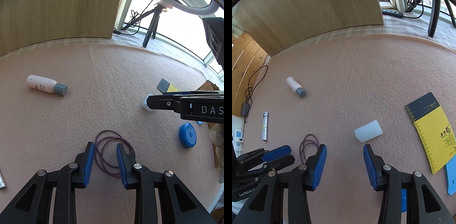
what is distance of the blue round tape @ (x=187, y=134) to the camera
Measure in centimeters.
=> 15.6
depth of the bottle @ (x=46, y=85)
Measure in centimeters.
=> 12.9
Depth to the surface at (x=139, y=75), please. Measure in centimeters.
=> 20.9
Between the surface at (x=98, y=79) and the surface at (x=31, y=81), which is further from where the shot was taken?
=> surface at (x=98, y=79)
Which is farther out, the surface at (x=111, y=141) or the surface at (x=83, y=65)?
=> surface at (x=83, y=65)
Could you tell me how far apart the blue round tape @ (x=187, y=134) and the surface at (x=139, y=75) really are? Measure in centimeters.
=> 15.3
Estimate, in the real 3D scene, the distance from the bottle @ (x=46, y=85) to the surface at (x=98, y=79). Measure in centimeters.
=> 8.6
